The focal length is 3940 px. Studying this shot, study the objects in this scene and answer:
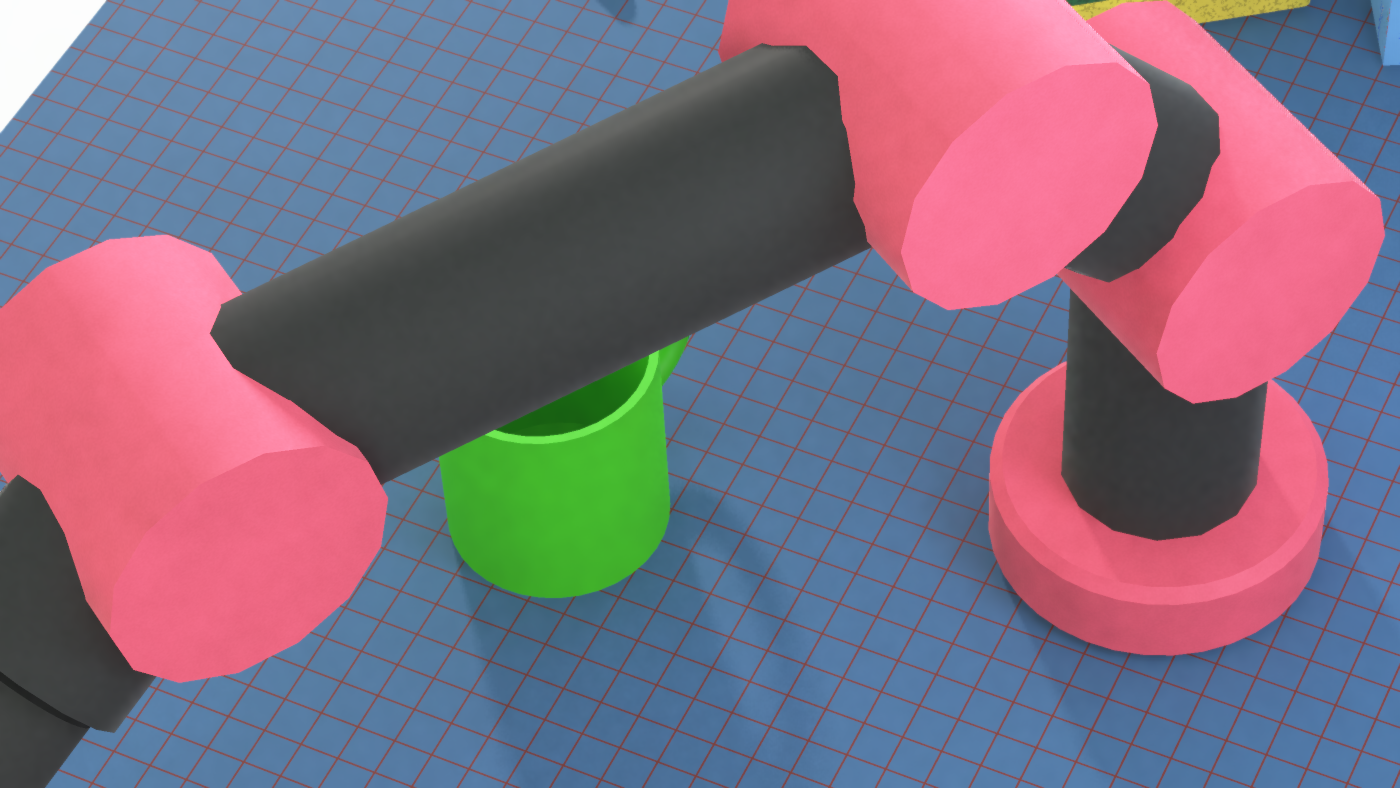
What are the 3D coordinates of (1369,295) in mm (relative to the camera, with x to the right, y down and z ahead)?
(233, -34, 1372)

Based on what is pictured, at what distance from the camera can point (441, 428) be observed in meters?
1.060

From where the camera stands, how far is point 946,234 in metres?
1.050

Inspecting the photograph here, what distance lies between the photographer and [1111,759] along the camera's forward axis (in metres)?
1.251

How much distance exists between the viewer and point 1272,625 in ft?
4.206

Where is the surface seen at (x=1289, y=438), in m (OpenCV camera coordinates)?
(0.192, 0.015, 1.287)

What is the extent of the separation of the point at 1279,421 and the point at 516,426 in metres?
0.257

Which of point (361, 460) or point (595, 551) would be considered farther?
point (595, 551)

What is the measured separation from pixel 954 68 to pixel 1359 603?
33.2cm

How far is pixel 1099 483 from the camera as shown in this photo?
1254 mm

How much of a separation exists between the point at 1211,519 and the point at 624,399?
0.662ft

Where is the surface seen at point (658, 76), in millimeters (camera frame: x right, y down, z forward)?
(-15, -117, 1454)

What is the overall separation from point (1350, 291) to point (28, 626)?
16.11 inches

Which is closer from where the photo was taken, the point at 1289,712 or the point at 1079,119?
the point at 1079,119

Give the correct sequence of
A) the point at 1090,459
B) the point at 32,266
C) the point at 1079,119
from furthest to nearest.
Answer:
the point at 32,266 → the point at 1090,459 → the point at 1079,119

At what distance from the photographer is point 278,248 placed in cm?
140.6

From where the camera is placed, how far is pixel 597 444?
4.091ft

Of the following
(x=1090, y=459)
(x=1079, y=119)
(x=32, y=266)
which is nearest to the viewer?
(x=1079, y=119)

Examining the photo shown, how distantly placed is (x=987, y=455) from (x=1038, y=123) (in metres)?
0.307

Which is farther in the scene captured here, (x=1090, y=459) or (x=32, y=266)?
(x=32, y=266)

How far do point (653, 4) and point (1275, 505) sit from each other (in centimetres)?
34.3

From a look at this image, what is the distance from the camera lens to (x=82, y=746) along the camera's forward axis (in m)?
1.270

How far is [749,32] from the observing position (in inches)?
42.42
